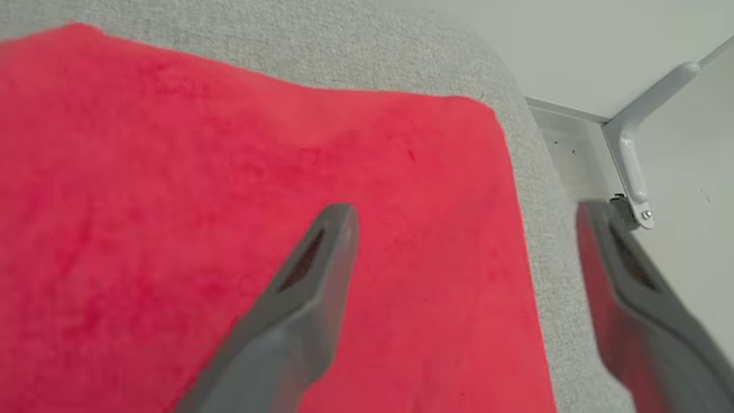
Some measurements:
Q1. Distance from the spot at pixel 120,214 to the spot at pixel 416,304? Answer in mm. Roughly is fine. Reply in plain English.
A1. Around 79 mm, point to point.

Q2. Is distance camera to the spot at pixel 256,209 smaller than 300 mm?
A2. Yes.

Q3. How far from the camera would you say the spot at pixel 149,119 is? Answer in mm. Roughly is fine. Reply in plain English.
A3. Close to 145 mm.

